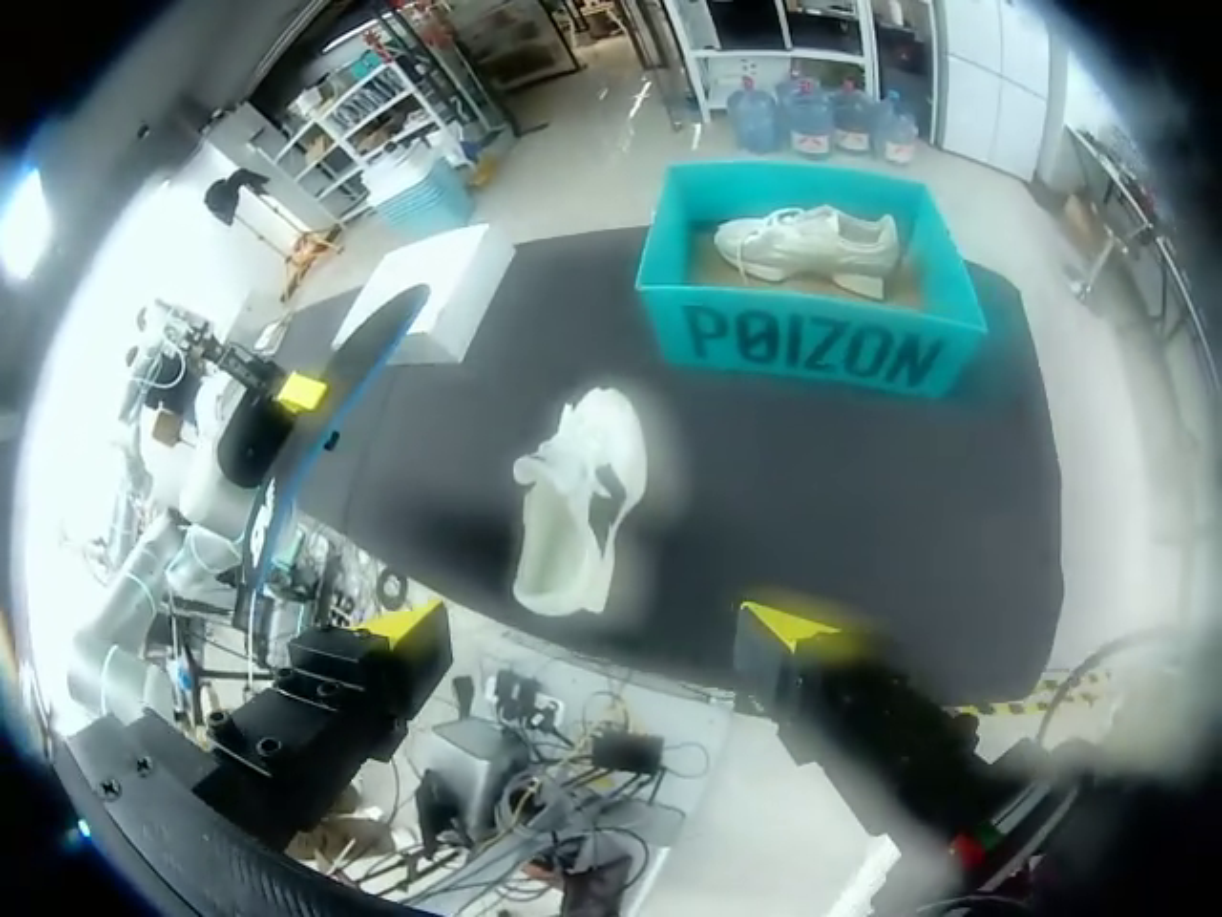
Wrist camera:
measured depth of the white box near <461, 266>: 0.66 m
estimated depth of the shoe near <583, 476>: 0.43 m
longest extent of the shoe near <583, 476>: 0.25 m
